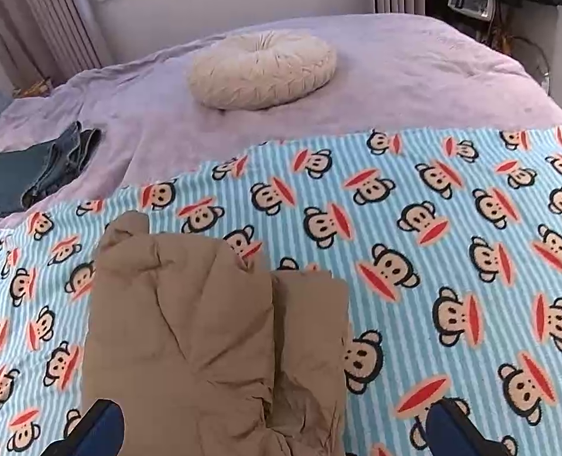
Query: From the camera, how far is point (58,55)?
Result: 154.9 cm or so.
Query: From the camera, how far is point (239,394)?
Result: 30.2 cm or so.
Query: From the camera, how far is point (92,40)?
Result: 155.9 cm or so.
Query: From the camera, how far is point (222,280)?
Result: 34.6 cm or so.
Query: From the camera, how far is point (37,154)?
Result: 84.7 cm or so.
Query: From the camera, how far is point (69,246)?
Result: 60.4 cm or so.
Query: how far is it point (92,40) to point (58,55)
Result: I get 21.7 cm.
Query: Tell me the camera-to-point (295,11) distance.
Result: Around 168.9 cm.
